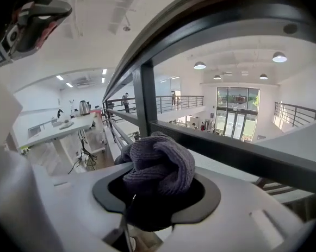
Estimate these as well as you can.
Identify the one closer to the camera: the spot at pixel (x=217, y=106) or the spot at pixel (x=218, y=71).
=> The spot at pixel (x=218, y=71)
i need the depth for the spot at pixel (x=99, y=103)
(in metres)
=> 6.10 m
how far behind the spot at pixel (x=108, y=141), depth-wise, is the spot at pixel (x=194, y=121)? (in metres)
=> 5.79 m
